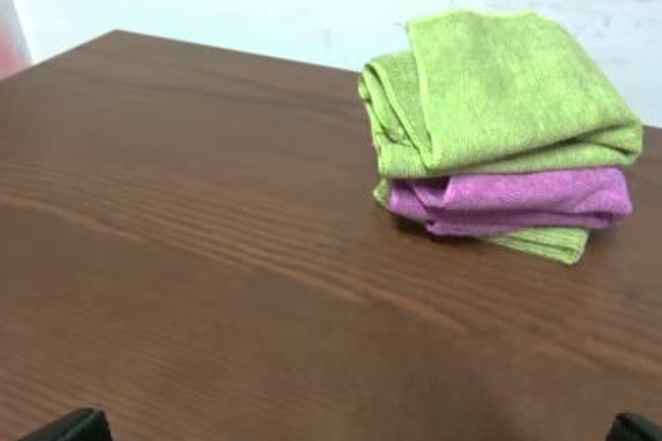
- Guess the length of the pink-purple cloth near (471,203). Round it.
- I'd put the pink-purple cloth near (471,203) at 0.15 m.
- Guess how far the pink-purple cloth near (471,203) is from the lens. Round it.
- Depth: 0.32 m.
